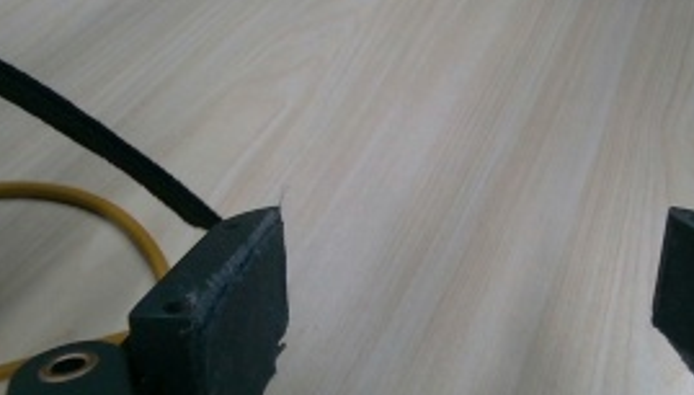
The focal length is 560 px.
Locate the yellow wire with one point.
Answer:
(29, 192)

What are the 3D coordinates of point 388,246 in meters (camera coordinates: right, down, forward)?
(0.014, 0.017, 0.189)

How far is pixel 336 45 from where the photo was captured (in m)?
0.26

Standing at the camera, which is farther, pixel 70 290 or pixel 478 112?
pixel 478 112

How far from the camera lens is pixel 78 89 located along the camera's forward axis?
264 millimetres

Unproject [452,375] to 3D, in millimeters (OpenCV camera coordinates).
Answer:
(31, 51, 157)

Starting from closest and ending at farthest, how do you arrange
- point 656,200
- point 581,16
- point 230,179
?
point 656,200, point 230,179, point 581,16

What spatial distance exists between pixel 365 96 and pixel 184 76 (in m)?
0.08

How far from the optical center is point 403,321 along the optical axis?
171 millimetres

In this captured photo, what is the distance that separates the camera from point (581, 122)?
211 mm

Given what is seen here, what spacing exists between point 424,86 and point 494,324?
0.11m

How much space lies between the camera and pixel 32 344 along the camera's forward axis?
0.608ft

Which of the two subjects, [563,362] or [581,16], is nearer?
[563,362]

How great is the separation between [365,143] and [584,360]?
0.371ft

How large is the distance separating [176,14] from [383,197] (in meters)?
0.16

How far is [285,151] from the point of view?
223 millimetres

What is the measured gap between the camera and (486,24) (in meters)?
0.26

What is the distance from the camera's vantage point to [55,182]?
0.23 m
